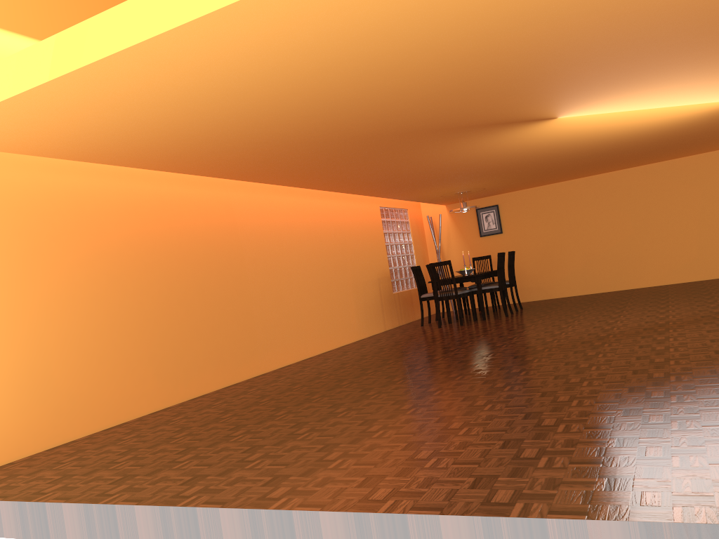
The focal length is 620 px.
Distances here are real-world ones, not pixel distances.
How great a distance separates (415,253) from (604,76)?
6.13 metres

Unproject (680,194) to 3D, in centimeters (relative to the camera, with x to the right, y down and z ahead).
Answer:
(444, -103, 860)

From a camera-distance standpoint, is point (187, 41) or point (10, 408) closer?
point (187, 41)

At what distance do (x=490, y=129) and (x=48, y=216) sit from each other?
10.5ft

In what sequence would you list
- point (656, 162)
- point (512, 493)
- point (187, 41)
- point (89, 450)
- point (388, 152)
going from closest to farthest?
point (512, 493) < point (187, 41) < point (89, 450) < point (388, 152) < point (656, 162)

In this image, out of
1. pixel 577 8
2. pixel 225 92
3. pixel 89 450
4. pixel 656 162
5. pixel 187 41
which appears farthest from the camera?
pixel 656 162

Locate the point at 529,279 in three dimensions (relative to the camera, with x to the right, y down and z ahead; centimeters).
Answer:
(262, 16, 958)

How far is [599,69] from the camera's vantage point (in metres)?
3.59

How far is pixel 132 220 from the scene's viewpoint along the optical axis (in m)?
4.68

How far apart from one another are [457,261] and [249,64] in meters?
7.73

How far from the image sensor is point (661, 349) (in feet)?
12.9

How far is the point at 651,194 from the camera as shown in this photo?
876 centimetres

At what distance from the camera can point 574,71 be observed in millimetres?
3532

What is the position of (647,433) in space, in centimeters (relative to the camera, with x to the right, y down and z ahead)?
(107, 61, 232)

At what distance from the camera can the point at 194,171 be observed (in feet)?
15.2

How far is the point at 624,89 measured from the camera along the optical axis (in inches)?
163

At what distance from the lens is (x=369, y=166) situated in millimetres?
5537

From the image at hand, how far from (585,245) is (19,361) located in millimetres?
7715

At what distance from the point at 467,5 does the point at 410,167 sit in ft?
11.5

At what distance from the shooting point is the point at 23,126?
9.88ft

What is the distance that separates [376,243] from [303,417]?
512 cm

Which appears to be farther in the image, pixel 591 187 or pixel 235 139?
pixel 591 187
